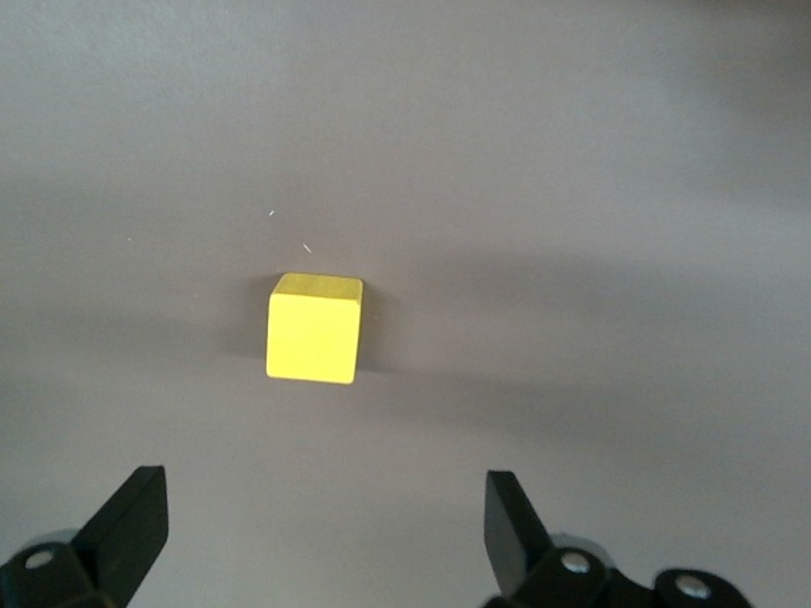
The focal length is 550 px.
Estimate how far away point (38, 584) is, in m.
0.099
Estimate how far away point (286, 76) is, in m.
0.309
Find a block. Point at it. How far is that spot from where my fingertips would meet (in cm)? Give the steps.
Where the fingertips would meet: at (331, 483), depth: about 16.4 cm
Block: at (314, 330), depth: about 29.7 cm
Ahead = object depth - fingertip depth = 29.7 - 16.4 = 13.3 cm
Right of the fingertips: about -1.7 cm
Down from the fingertips: about -3.5 cm
Straight-line distance = sqrt(ahead^2 + right^2 + down^2) = sqrt(13.3^2 + (-1.7)^2 + (-3.5)^2) = 13.9 cm
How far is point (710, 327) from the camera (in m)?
0.345
